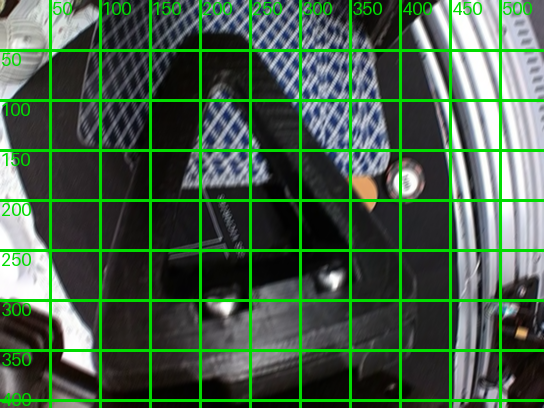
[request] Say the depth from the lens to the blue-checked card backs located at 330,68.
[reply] 70 mm.
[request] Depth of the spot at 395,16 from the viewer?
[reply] 64 mm.
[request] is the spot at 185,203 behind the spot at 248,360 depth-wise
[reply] Yes.
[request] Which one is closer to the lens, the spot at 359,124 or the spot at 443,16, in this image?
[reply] The spot at 359,124.
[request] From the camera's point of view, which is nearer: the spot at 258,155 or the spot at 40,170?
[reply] The spot at 258,155.
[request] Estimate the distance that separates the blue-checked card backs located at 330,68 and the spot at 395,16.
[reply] 26 mm.
